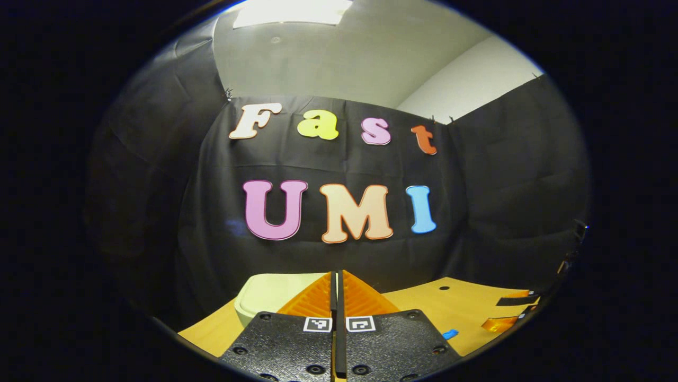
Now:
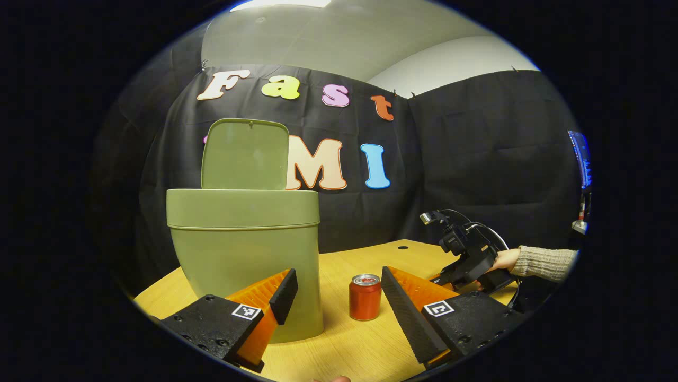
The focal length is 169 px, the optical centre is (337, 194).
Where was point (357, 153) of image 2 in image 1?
[402, 197]
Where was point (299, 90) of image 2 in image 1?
[337, 128]
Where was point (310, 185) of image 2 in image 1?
[357, 237]
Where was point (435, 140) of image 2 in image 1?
[478, 173]
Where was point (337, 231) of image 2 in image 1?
[380, 279]
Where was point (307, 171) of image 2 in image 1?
[353, 222]
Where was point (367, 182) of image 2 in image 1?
[413, 228]
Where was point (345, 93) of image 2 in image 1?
[385, 127]
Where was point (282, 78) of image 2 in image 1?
[317, 114]
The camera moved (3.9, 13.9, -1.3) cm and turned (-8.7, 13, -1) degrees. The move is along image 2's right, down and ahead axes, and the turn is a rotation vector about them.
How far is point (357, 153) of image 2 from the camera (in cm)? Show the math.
In image 1: (402, 197)
Lens distortion: too large to triangulate
Estimated depth ≈ 87.4 cm
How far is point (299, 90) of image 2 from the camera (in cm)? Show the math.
In image 1: (337, 128)
Lens distortion: too large to triangulate
Estimated depth ≈ 77.1 cm
